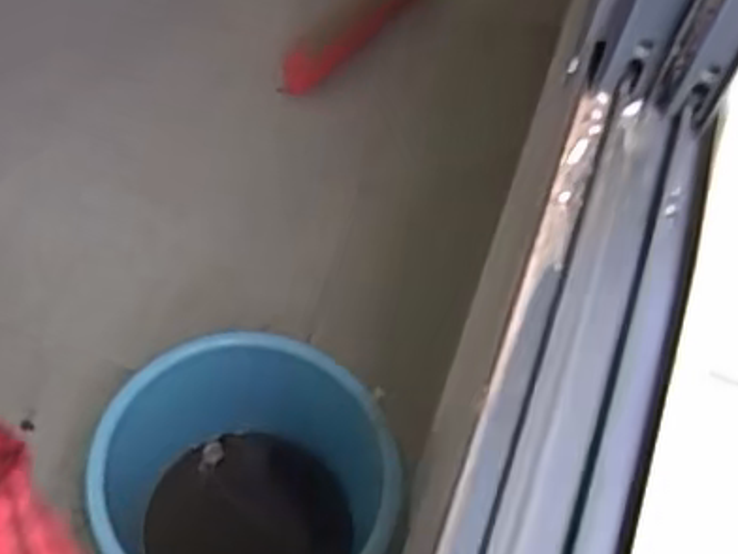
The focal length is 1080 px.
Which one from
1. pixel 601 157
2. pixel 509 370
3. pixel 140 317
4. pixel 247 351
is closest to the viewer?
pixel 509 370

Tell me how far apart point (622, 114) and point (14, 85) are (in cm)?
134.5

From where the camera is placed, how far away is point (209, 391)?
1219 millimetres

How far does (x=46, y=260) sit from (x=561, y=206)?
1258mm

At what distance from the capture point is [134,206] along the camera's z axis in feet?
5.44

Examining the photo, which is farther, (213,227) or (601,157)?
(213,227)

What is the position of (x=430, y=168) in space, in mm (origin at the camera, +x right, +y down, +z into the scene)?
(91, -166, 1670)

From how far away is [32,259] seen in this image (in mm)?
1605

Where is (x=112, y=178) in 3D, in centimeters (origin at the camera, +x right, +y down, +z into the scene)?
(-40.4, -15.6, 166.7)

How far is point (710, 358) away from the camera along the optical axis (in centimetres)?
47.6

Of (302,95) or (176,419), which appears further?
(302,95)

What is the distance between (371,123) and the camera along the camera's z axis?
168.6 centimetres

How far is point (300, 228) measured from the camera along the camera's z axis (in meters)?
1.67

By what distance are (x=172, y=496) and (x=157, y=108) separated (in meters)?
0.67

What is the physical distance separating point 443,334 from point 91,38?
0.73 m

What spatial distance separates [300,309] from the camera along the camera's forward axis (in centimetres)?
162.7

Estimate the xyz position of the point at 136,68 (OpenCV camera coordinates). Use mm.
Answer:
(-372, -333, 1696)

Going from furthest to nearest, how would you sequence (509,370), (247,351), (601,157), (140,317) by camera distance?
(140,317) > (247,351) > (601,157) > (509,370)

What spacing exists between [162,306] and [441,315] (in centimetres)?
41.4

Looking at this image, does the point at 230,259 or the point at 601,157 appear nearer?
the point at 601,157

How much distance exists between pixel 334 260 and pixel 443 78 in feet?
1.09

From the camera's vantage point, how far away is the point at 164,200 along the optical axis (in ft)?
5.46

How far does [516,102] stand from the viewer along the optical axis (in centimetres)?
167.8
